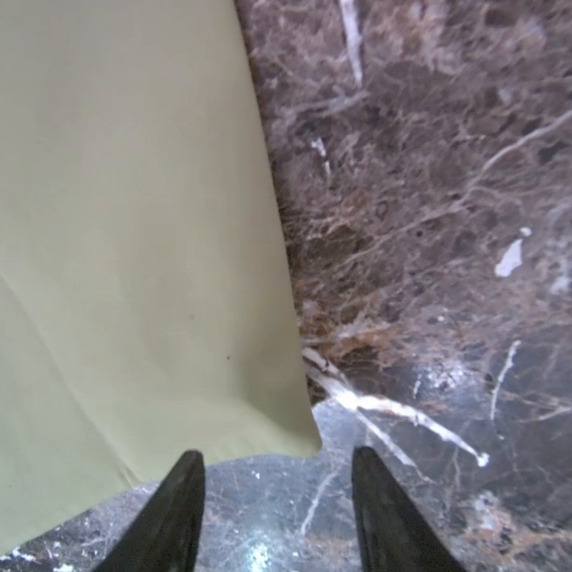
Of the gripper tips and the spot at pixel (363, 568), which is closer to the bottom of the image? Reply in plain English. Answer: The spot at pixel (363, 568) is closer to the bottom edge than the gripper tips.
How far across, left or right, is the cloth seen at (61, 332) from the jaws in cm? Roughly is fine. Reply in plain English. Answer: I need to move sideways to line up with the cloth seen at (61, 332), and the move is 9 cm left.
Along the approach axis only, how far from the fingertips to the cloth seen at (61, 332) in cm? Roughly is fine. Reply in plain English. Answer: Projected onto the approach axis, the distance from the fingertips to the cloth seen at (61, 332) comes to 5 cm.
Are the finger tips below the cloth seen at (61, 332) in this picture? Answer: Yes.
